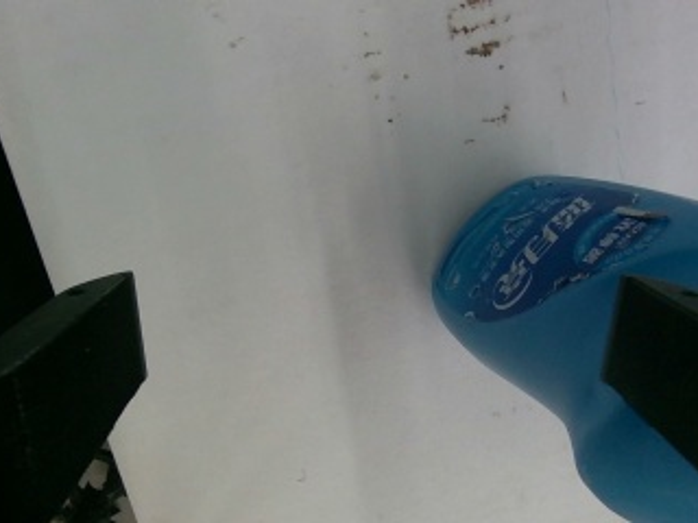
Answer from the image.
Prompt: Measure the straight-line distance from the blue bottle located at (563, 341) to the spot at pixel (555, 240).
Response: ~0.04 m

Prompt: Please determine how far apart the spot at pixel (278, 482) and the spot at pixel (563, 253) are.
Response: ~0.20 m

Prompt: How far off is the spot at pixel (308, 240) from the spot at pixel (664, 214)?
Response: ~0.15 m

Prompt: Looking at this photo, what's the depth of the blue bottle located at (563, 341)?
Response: ~0.15 m

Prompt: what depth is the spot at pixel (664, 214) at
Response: ~0.15 m

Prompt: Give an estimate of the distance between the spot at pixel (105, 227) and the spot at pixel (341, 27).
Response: ~0.15 m

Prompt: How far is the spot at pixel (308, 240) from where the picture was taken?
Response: ~0.24 m

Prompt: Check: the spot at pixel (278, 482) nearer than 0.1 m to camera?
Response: no

